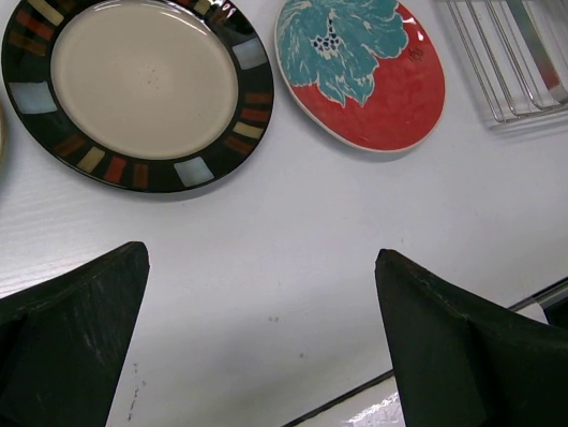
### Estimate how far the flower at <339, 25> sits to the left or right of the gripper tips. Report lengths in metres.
0.073 m right

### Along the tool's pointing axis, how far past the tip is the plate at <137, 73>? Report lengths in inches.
9.5 in

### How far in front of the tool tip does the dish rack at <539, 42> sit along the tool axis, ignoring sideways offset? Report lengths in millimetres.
334 mm

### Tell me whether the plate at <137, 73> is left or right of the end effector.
left

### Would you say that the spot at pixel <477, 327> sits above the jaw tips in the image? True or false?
false

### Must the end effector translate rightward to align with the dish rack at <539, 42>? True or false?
true

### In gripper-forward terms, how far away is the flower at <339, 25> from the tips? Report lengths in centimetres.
37.6 cm

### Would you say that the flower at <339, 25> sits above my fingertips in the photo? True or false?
true

